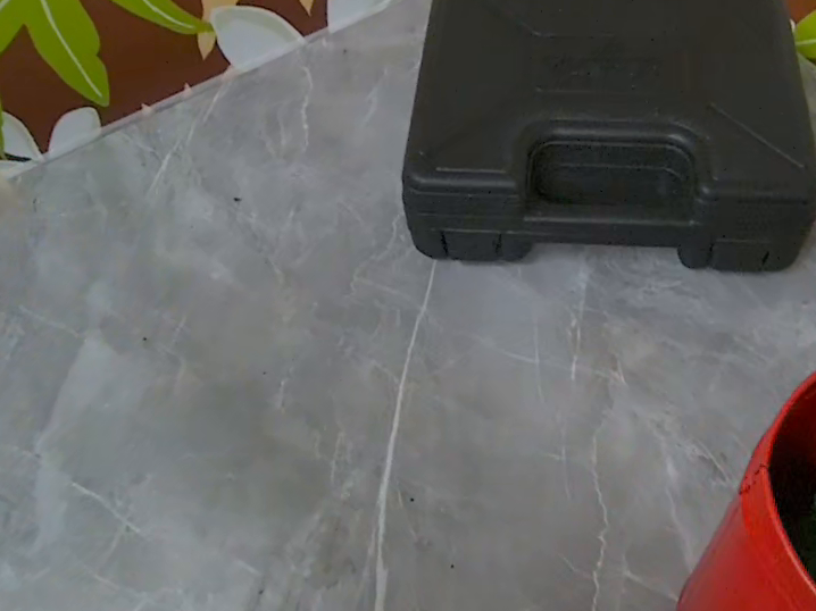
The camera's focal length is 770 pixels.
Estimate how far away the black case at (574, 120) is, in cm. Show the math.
Real size ~ 22.4 cm
Endpoints: (413, 115), (810, 129)
Apparent size = sqrt((810 - 413)**2 + (129 - 115)**2) = 397 px
Depth = focal length * real size / apparent size = 770 * 22.4 / 397 = 43.4 cm
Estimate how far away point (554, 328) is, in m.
0.444
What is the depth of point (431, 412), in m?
0.417
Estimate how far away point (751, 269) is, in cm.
45.6
